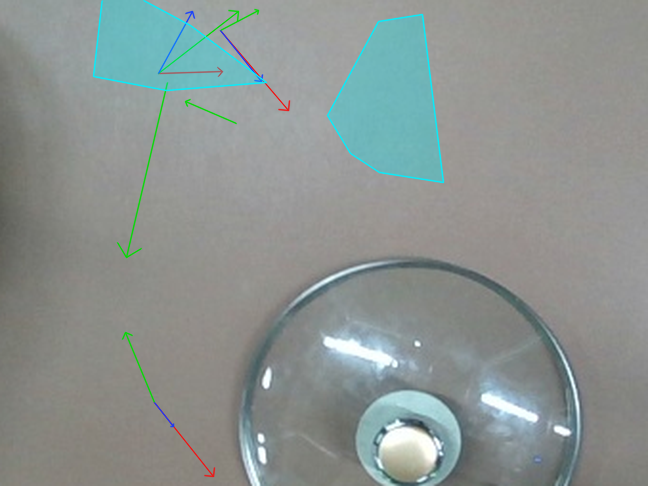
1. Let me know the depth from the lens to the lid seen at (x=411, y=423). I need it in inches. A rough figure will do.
roughly 18 inches
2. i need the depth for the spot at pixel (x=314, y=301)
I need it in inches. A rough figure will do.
roughly 21 inches
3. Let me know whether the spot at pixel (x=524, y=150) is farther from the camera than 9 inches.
yes
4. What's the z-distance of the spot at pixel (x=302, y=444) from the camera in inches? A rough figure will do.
roughly 21 inches
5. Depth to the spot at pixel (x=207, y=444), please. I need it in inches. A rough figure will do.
roughly 21 inches
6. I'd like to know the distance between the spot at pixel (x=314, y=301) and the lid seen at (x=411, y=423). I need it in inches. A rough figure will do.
roughly 5 inches
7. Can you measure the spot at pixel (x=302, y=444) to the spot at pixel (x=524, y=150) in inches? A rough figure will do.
roughly 10 inches
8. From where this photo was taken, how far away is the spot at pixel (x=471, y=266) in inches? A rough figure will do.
roughly 20 inches
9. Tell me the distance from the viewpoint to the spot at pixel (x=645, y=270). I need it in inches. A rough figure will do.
roughly 19 inches
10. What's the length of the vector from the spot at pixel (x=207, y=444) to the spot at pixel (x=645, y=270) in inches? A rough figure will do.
roughly 13 inches
